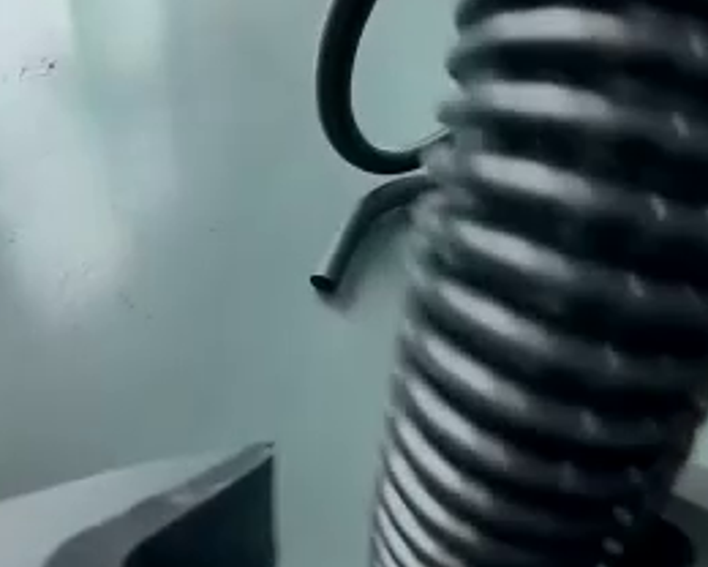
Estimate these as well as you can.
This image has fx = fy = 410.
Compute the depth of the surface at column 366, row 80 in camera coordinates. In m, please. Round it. ~0.72m
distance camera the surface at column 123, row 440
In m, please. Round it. ~0.33m
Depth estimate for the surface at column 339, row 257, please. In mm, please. ~465mm
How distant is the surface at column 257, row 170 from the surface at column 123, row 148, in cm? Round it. ~18cm
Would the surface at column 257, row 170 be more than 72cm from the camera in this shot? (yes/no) no
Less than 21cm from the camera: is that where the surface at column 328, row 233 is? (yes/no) no
